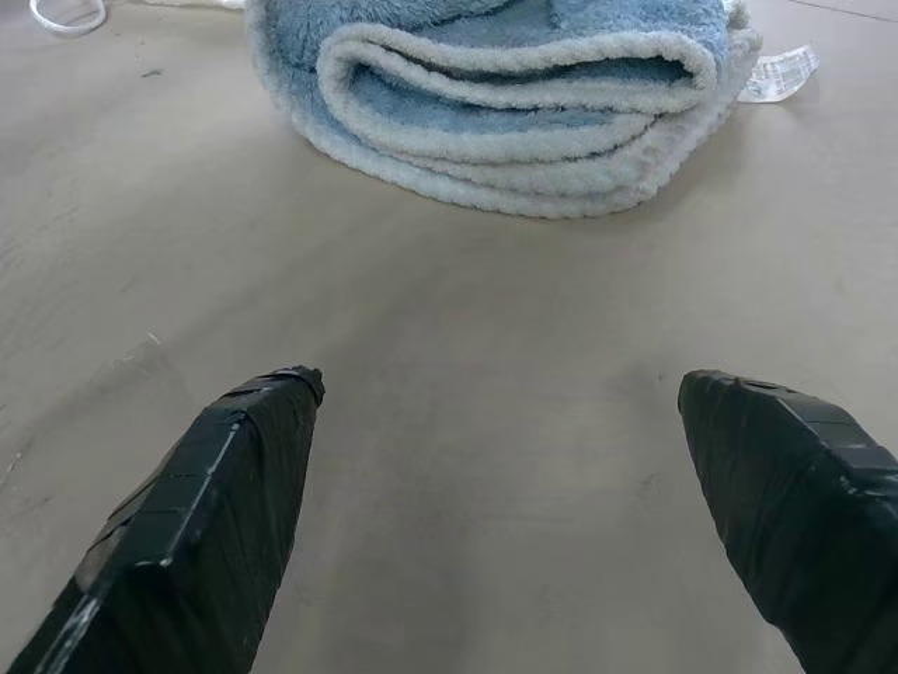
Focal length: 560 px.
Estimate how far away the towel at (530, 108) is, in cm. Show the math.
Actual span: about 13.3 cm
Edges: (285, 108), (730, 108)
Span in the image = 730 - 285 = 445 px
Distance from the camera = focal length * actual span / span in the image = 560 * 13.3 / 445 = 16.7 cm
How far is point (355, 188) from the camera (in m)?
0.174
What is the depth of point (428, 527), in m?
0.107
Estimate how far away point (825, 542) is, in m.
0.063
